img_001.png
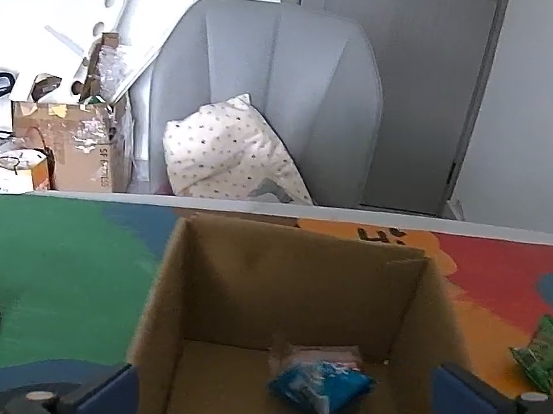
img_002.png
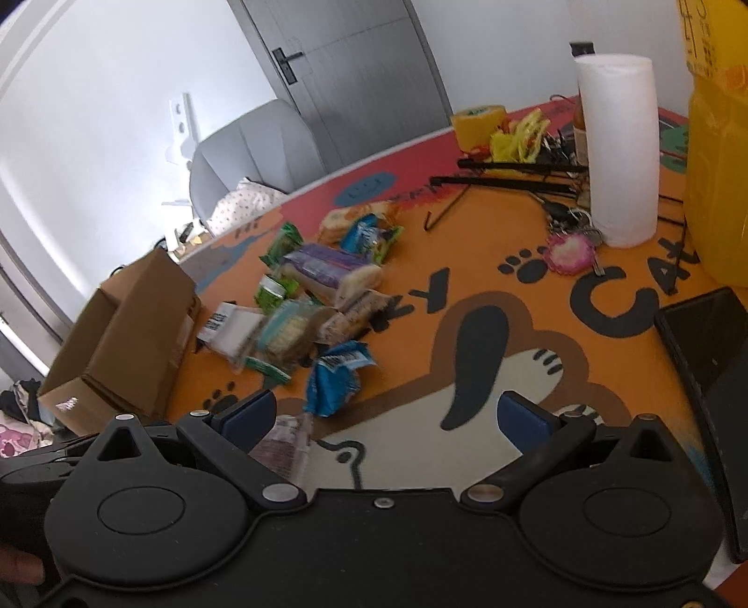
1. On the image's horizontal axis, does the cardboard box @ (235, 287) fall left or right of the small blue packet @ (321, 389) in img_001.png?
Left
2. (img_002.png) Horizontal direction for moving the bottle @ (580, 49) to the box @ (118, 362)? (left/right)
Left
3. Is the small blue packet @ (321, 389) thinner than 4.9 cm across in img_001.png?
Yes
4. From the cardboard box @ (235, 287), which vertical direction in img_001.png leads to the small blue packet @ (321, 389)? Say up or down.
Down
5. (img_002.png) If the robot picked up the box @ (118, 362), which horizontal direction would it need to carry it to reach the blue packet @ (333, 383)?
Right
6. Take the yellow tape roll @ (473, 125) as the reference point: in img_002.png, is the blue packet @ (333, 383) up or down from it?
Down
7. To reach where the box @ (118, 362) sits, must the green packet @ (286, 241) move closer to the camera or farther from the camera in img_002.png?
Closer
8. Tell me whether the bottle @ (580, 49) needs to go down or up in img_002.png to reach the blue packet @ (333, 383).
Down
